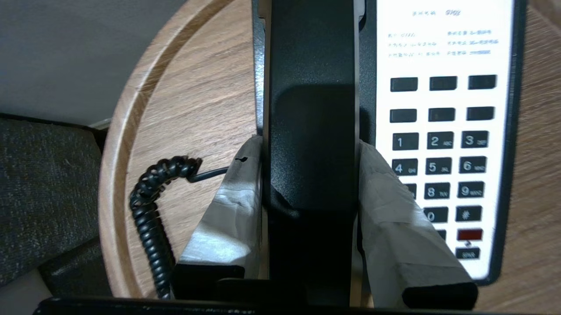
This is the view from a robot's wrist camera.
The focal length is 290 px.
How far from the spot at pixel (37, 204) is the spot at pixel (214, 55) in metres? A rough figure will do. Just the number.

0.47

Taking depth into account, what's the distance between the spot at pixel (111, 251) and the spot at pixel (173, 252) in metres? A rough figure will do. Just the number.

0.04

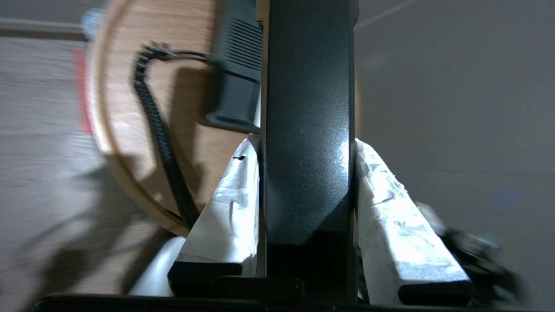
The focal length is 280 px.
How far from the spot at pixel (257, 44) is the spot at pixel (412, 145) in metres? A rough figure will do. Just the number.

0.72

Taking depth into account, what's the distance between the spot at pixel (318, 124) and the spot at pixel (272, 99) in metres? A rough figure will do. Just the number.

0.02

